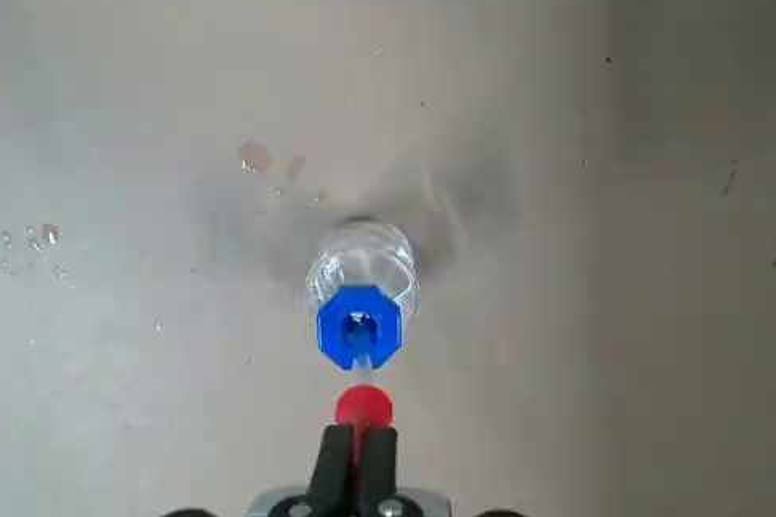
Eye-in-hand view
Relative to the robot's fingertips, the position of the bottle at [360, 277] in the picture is higher.
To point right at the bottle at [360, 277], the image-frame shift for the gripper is up.
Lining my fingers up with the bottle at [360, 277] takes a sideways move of 0.8 cm left.
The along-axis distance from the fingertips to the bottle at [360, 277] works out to 12.0 cm.
